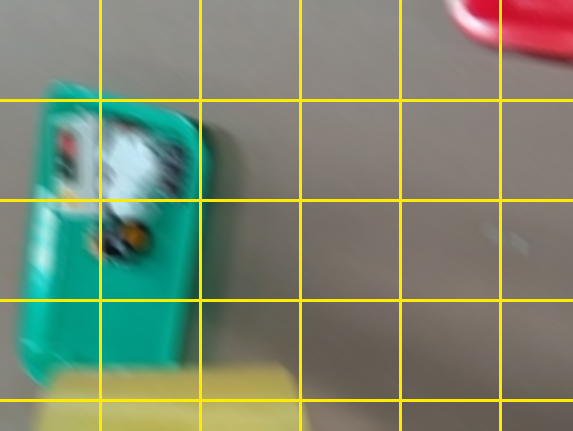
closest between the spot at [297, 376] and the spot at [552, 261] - The spot at [552, 261]
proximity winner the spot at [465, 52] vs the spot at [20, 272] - The spot at [465, 52]
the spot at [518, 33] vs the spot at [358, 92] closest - The spot at [518, 33]
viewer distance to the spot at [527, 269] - 21.7 in
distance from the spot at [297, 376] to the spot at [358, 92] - 9.3 in
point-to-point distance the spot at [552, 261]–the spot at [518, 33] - 5.7 in
